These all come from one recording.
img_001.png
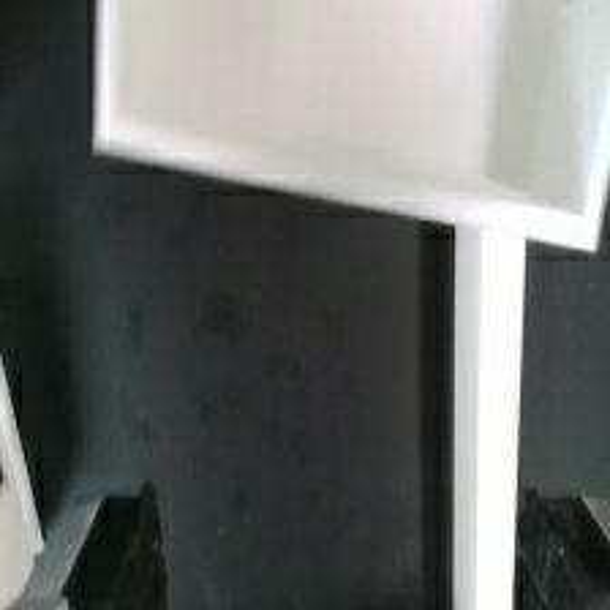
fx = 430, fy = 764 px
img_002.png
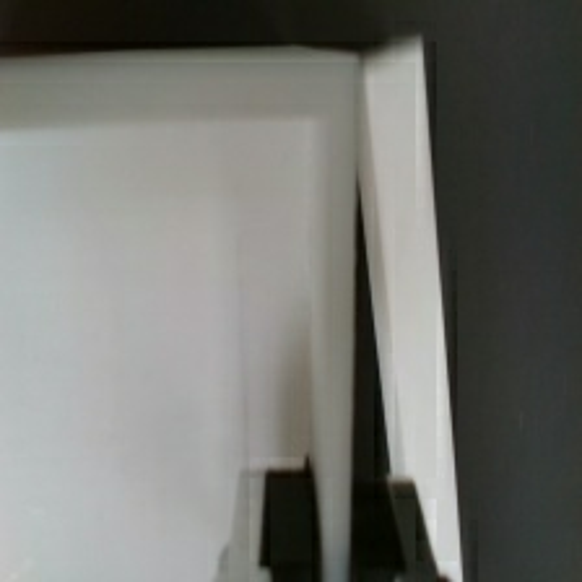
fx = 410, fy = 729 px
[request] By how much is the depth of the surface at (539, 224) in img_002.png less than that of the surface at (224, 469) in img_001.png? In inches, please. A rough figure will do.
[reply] 2 inches
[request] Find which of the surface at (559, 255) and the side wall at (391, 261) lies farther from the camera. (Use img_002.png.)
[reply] The surface at (559, 255)
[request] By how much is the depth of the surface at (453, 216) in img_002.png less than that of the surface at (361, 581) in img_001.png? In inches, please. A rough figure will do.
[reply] 3 inches
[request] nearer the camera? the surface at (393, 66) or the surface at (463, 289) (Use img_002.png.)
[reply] The surface at (393, 66)
